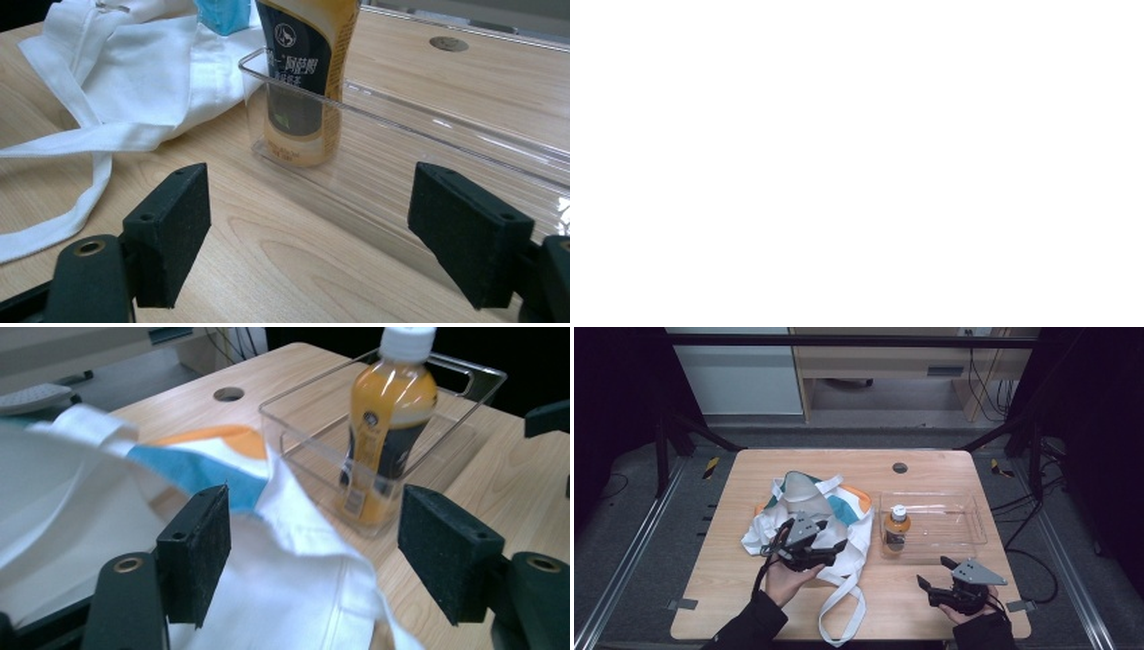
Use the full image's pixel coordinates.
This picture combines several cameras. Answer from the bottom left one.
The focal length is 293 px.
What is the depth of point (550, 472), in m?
0.331
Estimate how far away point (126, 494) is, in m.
0.249
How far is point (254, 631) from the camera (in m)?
0.192
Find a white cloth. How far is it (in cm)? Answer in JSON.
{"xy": [303, 595], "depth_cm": 21.9}
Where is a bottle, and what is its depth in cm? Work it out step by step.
Location: (383, 428)
Edges: (350, 425), (419, 434)
Size in pixels = √((419 − 350)² + (434 − 425)²) = 70 px
Real size ≈ 4.9 cm
Distance from the camera = focal length × real size ÷ size in pixels = 293 × 4.9 ÷ 70 = 20.5 cm
